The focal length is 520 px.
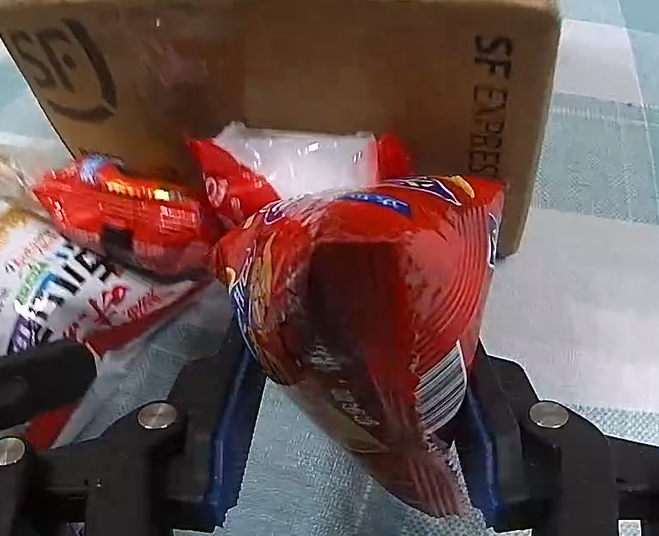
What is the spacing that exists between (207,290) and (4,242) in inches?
3.27

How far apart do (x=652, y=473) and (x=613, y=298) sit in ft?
0.409

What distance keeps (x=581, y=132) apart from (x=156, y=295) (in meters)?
0.205

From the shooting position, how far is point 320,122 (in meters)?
0.158

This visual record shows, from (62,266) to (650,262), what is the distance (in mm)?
219

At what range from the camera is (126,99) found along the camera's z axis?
0.586ft

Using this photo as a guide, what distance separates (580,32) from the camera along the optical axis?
26.8 cm

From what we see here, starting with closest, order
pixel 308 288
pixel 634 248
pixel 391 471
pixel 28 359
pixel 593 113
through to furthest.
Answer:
pixel 308 288 < pixel 391 471 < pixel 28 359 < pixel 634 248 < pixel 593 113

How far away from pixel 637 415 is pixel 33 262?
0.693 feet

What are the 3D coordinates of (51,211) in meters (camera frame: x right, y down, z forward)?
(-0.098, -0.017, 0.162)

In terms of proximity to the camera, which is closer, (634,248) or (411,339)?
(411,339)

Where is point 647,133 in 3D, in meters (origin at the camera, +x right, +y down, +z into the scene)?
(0.160, -0.062, 0.217)

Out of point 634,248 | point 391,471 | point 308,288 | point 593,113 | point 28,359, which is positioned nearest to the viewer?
point 308,288

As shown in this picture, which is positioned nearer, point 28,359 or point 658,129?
point 28,359

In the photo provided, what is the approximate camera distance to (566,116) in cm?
23.2

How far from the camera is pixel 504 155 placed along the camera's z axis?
148mm

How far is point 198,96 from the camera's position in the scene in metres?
0.165

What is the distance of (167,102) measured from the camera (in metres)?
0.173

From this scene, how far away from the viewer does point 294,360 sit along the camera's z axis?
0.083 m

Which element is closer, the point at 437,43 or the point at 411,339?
the point at 411,339

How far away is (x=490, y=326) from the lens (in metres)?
0.181

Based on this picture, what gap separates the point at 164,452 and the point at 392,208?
0.054 meters

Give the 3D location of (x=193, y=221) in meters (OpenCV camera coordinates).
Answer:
(-0.044, -0.014, 0.163)
